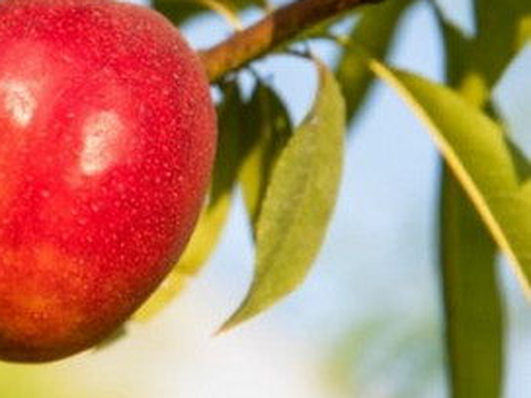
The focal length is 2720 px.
What's the distance to the nectarine from the camera position?
A: 29.3 cm
B: 48.9 cm
C: 17.5 cm
D: 10.5 cm
B

Compute the depth of the green leaf at pixel (469, 354) in camera coordinates.
A: 58.7 cm
B: 35.1 cm
A

how far is it the spot at pixel (86, 320) to the yellow-green leaf at pixel (297, 201)
A: 5.6 cm
B: 8.7 cm
A

Can you tell how far the yellow-green leaf at pixel (297, 201) is from the camera?
A: 52.1 cm
B: 75.6 cm
A

Find the depth of the spot at pixel (82, 94).
A: 49.6 cm
B: 72.0 cm
A

